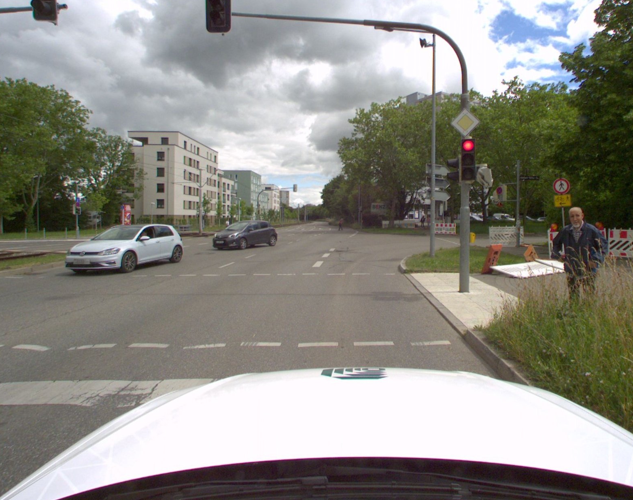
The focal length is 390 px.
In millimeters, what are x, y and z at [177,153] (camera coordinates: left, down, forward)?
(25591, -17888, 74410)

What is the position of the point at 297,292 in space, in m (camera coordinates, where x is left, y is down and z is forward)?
(0.37, 0.87, 8.49)

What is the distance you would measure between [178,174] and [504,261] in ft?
236

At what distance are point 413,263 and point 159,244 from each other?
8490 millimetres

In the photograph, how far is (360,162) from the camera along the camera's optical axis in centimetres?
4063

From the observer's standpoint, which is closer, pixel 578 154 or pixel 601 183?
pixel 578 154

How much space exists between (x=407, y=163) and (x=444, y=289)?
1321 inches

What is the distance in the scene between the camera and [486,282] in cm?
887

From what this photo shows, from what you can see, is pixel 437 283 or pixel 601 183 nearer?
pixel 437 283

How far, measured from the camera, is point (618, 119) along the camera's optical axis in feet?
47.8

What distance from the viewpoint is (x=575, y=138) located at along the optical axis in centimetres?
1440

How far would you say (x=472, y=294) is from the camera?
7423mm

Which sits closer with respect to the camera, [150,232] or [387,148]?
[150,232]

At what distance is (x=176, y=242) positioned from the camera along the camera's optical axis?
14.8m

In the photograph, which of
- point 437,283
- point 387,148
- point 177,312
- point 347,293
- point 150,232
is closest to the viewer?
point 177,312

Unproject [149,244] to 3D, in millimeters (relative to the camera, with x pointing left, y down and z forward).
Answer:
(5394, -205, 13297)

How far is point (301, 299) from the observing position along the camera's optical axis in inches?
305

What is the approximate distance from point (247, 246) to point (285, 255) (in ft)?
16.0

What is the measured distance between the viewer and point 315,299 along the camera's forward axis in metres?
7.93

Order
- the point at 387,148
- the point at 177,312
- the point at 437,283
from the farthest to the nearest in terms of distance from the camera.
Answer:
the point at 387,148 > the point at 437,283 > the point at 177,312

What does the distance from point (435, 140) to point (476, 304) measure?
8.49 m

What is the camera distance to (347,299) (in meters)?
7.67

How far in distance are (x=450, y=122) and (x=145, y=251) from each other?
10.2 meters
